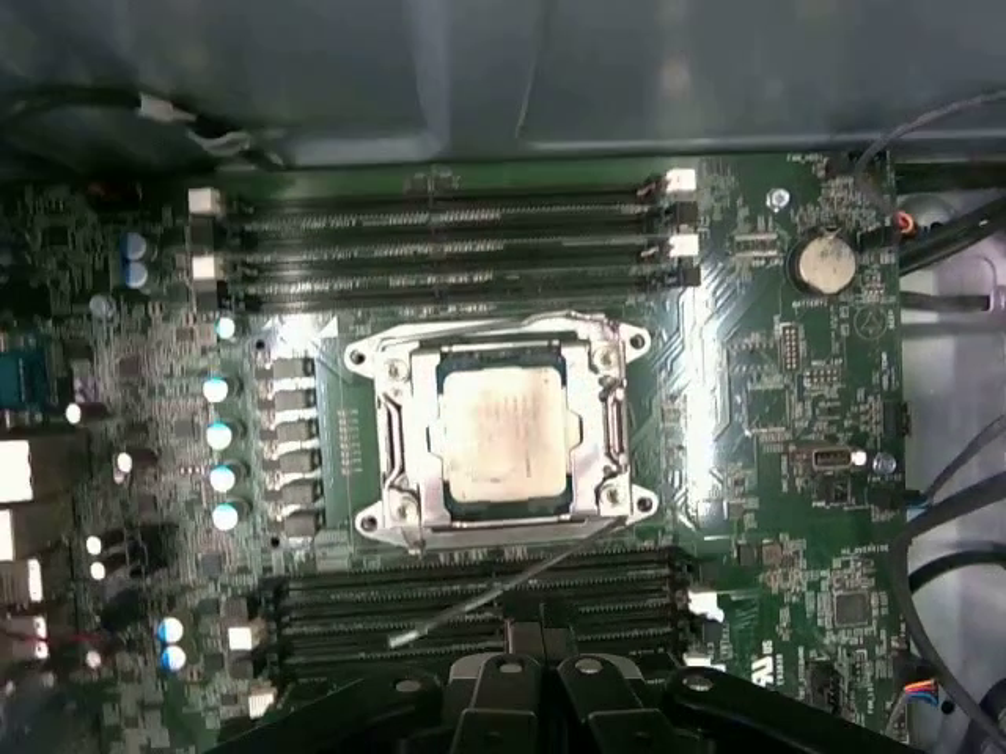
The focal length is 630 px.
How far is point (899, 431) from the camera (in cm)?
21.9
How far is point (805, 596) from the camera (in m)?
0.223
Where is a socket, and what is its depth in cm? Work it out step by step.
Pixel: (404, 429)
Edges: (379, 435), (627, 421)
Apparent span = sqrt((627 - 379)^2 + (435 - 421)^2) = 248 px
True span: about 8.3 cm
Depth = focal length * true span / apparent span = 630 * 8.3 / 248 = 21.1 cm
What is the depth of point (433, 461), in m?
0.206
